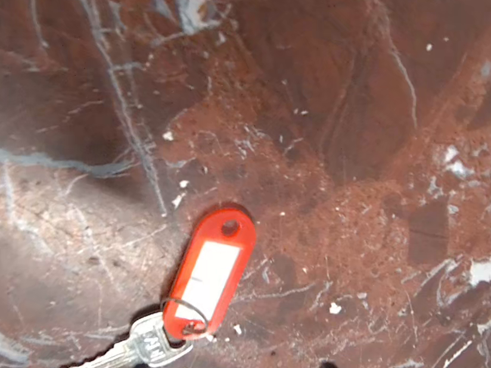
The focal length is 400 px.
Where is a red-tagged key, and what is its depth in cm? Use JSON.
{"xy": [221, 245], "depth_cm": 13.4}
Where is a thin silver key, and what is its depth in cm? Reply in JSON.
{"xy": [146, 346], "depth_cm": 14.4}
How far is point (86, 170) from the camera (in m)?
0.113
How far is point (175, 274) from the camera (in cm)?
13.6
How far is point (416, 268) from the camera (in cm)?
17.2
